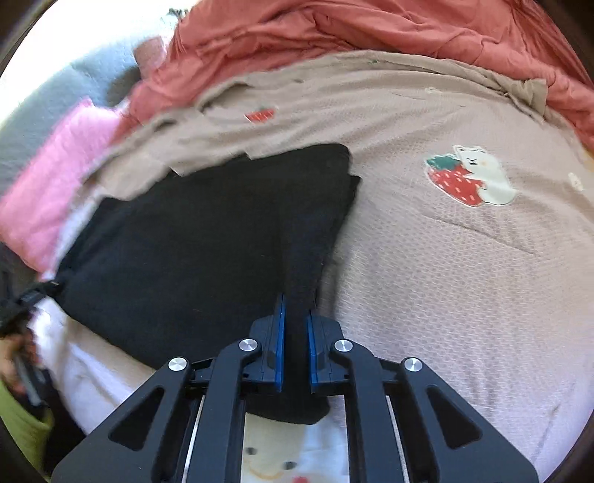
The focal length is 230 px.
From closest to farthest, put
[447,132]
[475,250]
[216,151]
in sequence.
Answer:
[475,250] → [447,132] → [216,151]

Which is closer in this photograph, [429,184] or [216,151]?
[429,184]

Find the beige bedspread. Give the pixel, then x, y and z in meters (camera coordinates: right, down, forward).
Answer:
(446, 282), at (0.105, 0.027, 0.132)

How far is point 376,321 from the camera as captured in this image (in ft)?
0.447

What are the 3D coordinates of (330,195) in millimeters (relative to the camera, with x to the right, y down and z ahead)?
(27, -37, 169)

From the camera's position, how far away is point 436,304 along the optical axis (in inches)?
5.02

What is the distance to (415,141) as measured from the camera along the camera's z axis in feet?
0.676

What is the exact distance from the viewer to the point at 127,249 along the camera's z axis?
0.213m

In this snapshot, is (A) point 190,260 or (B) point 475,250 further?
(A) point 190,260

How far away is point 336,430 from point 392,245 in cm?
13.5

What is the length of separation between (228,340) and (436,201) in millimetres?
195

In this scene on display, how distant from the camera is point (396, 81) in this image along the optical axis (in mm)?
274

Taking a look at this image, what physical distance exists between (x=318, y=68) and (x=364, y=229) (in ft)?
1.200

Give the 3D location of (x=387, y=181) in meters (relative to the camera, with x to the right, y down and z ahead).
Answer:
(0.085, -0.058, 0.193)

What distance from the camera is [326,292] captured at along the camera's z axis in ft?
0.514

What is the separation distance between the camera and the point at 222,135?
31.6 cm

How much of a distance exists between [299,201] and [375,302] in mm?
94

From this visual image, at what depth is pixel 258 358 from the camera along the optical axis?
7.4cm
